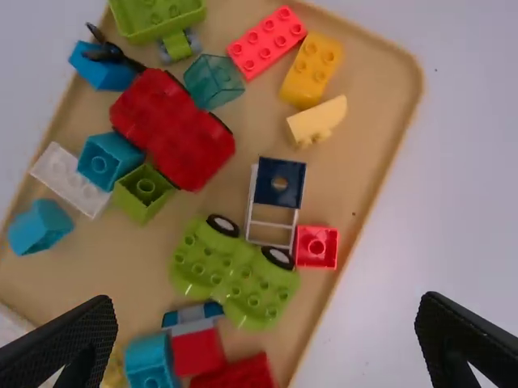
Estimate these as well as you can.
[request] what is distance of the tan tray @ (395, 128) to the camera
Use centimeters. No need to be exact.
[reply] Around 26 centimeters.
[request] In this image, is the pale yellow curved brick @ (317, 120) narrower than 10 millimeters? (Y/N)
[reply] N
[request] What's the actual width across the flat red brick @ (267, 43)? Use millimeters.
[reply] I'd say 34 millimeters.
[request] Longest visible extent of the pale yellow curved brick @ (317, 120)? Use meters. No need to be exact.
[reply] About 0.05 meters, I think.
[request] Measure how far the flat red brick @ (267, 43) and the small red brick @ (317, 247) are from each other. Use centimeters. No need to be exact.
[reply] My estimate is 17 centimeters.
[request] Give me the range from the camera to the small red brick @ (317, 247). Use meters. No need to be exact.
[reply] Maybe 0.24 meters.
